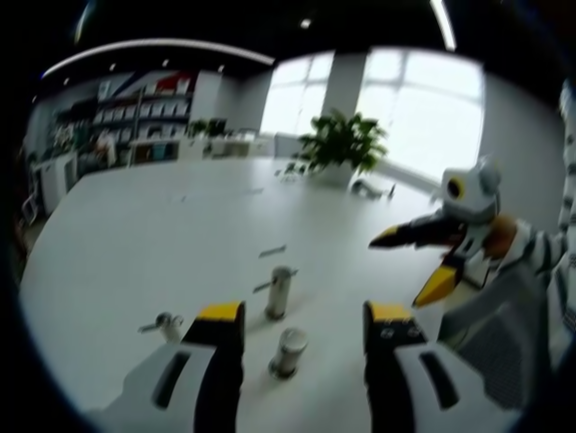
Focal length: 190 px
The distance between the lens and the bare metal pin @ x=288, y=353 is 11 centimeters.
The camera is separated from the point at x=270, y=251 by 31 centimeters.
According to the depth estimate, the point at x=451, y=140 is 157 centimeters from the camera.
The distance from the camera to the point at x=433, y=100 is 157 centimeters.
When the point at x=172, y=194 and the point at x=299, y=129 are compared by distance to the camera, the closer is the point at x=172, y=194.
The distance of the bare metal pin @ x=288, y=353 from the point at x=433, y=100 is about 271 centimeters.
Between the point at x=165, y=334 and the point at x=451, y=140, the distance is 260 centimeters.
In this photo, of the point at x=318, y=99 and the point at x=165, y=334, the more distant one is the point at x=318, y=99.
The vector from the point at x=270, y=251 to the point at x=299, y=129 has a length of 339 centimeters.
